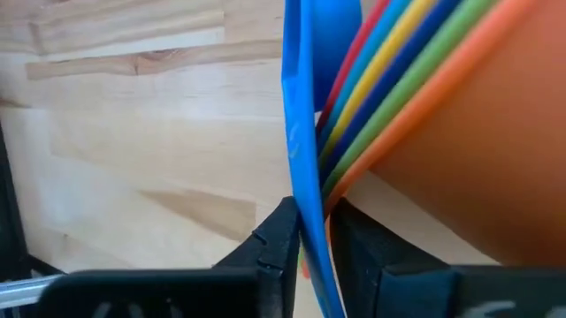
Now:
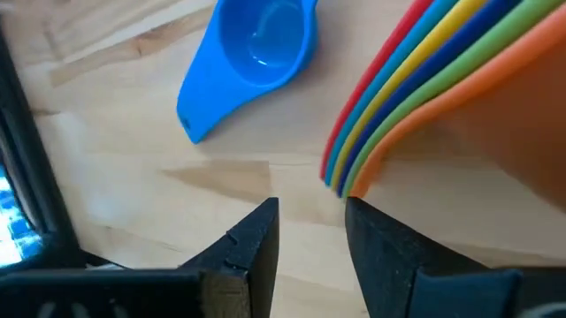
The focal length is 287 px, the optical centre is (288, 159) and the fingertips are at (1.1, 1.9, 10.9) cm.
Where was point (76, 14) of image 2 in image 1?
[70, 16]
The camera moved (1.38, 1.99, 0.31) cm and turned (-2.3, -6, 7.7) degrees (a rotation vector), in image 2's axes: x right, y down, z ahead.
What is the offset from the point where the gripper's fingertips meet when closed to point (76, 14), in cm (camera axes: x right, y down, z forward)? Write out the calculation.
Same point in image 1: (70, 16)
Lens distortion: small
Without the rotation = (70, 16) rotated by (2.3, 6, -7.7) degrees = (94, 40)
Shift in y = 40 − 14 = 26 px
Pixels from centre = 40 − 159 = -119 px
Depth = (focal length × move down − pixels from centre × move ahead) / shift = (287 × 1.99 − (-119) × 0.31) / 26 = (571.13 − (-36.89)) / 26 = 608.02 / 26 = 23.4 cm
Right of the camera ≈ -17.5 cm
Down from the camera ≈ -12.0 cm
Offset = (right, down, depth) − fingertips = (-17.5, -12.0, 23.4) − (1.1, 1.9, 10.9) = (-18.6, -13.9, 12.5) cm
Between the fingers? no
